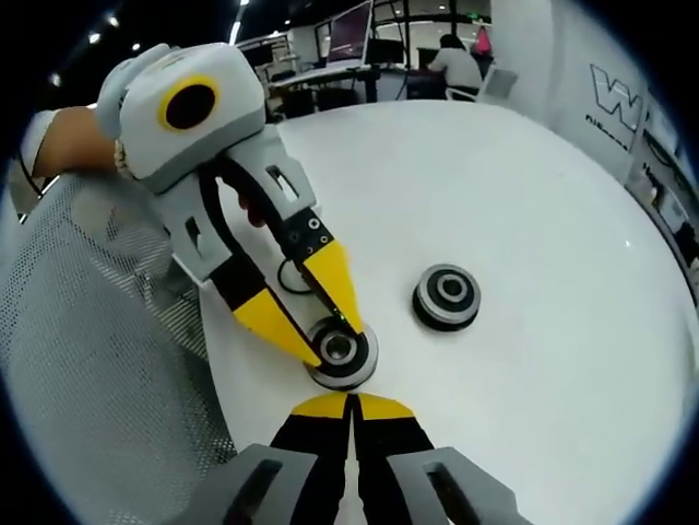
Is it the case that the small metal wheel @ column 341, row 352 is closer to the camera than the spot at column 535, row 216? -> Yes.
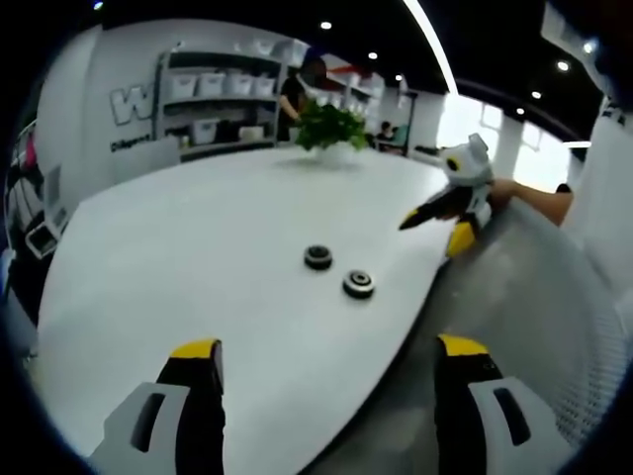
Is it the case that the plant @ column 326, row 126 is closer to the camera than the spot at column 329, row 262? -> No.
